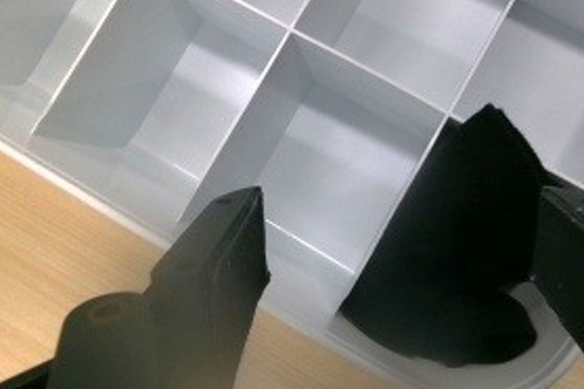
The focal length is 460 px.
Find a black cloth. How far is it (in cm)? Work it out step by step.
Pixel: (459, 258)
Edges: (419, 356), (535, 154)
Size in the image = sqrt((535 - 419)^2 + (356 - 154)^2) = 233 px
True size ≈ 7.4 cm
Distance = focal length * true size / size in the image = 460 * 7.4 / 233 = 14.6 cm
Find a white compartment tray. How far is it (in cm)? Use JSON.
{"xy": [183, 70], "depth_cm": 21.3}
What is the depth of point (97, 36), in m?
0.16
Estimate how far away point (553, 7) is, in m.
0.20
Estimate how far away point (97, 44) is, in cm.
16.2
